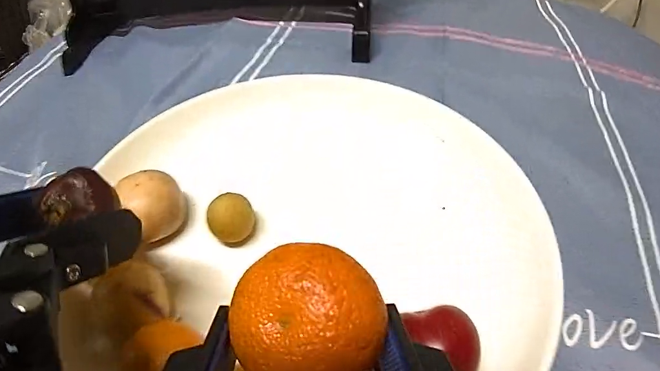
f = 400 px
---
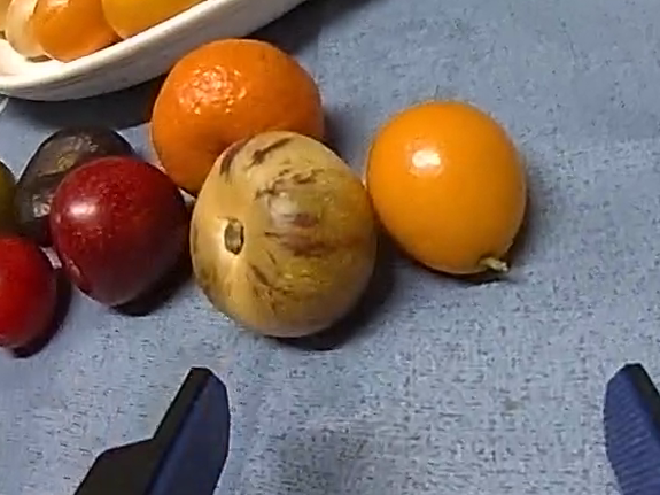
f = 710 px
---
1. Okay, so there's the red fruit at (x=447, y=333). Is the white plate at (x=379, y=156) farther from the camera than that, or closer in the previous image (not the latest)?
farther
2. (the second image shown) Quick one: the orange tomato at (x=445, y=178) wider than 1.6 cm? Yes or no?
Yes.
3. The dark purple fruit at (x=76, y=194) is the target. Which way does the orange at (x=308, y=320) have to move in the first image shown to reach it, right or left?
left
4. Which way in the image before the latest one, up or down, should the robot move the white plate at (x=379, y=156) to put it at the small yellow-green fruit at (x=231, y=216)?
down
